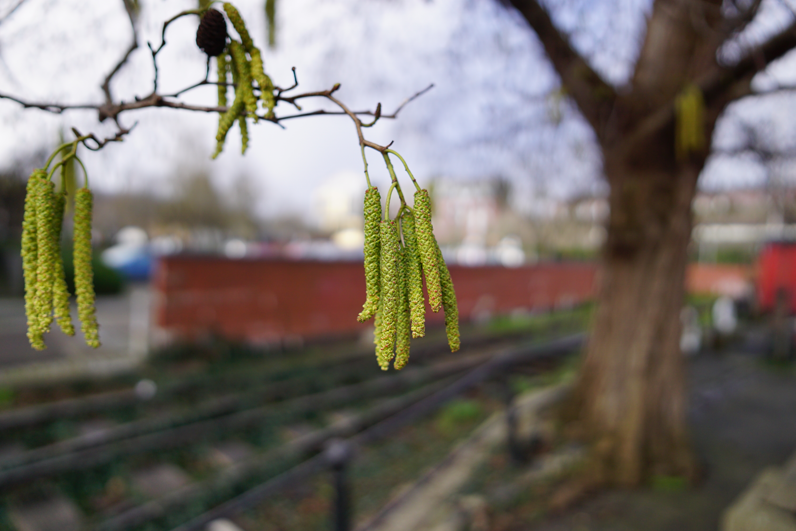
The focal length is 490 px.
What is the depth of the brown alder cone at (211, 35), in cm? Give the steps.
Edge pixels: (216, 9), (208, 55)
Physical span: about 2.5 cm
Apparent span = sqrt((216 - 208)^2 + (55 - 9)^2) = 47 px
Depth = focal length * physical span / apparent span = 490 * 2.5 / 47 = 26.1 cm
